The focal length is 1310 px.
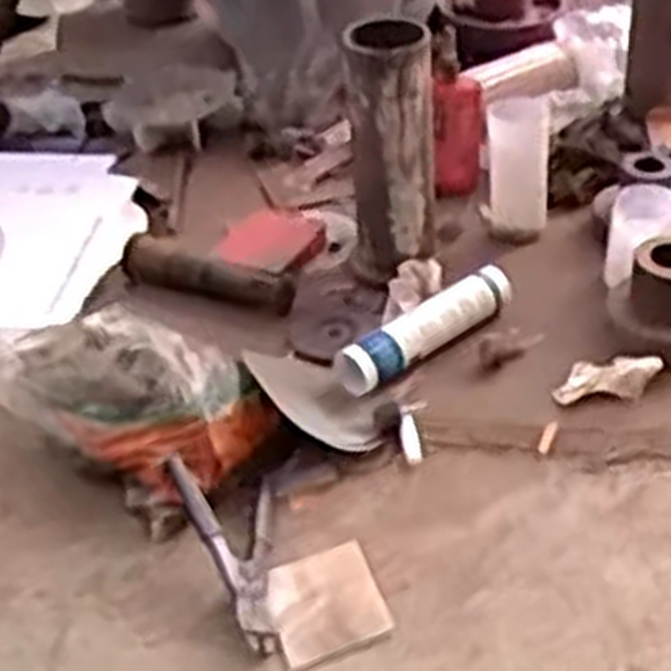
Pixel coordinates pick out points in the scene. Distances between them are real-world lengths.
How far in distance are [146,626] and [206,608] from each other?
5.4cm

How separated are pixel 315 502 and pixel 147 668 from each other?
23.5 cm

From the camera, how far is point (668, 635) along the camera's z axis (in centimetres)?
108.8

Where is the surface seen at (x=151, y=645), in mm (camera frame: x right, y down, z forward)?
(-159, 270, 1149)

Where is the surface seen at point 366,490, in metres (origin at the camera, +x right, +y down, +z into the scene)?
(0.031, 0.152, 1.279)

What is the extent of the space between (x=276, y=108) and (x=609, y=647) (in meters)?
1.144

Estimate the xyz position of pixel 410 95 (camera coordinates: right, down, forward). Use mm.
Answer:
(82, -262, 1424)

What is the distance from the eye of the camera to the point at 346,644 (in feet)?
3.667

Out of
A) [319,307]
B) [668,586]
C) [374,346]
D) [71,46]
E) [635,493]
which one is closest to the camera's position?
[668,586]

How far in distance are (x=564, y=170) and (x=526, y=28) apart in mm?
428

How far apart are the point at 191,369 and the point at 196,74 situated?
3.064ft

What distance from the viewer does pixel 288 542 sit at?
1221 mm

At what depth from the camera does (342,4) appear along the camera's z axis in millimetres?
1812

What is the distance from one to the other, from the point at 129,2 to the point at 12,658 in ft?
5.571

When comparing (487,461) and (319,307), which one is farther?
(319,307)

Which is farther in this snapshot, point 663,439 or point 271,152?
point 271,152

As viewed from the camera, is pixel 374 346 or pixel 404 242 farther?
pixel 404 242

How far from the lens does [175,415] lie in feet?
4.194

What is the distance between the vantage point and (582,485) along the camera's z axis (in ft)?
4.135

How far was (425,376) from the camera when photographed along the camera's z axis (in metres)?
1.403

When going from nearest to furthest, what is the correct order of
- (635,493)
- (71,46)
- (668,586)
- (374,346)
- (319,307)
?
(668,586)
(635,493)
(374,346)
(319,307)
(71,46)

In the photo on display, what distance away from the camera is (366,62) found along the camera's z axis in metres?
1.495

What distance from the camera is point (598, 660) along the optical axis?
3.551 ft
